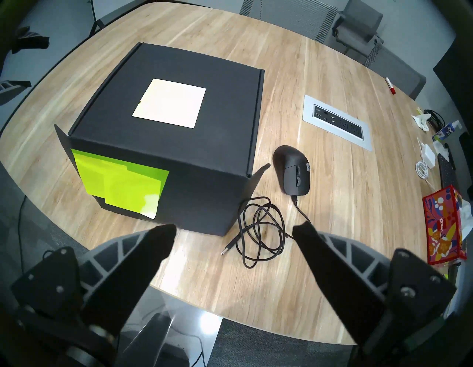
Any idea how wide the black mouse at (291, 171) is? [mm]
70 mm

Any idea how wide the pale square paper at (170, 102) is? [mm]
77 mm

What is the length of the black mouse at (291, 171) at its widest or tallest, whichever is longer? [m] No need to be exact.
Looks like 0.12 m.

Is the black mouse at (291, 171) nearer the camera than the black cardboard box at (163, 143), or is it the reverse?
It looks like the black cardboard box is nearer.

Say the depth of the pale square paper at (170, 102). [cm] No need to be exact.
Around 22 cm.

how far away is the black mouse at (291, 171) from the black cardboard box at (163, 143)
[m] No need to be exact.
Approximately 0.26 m.

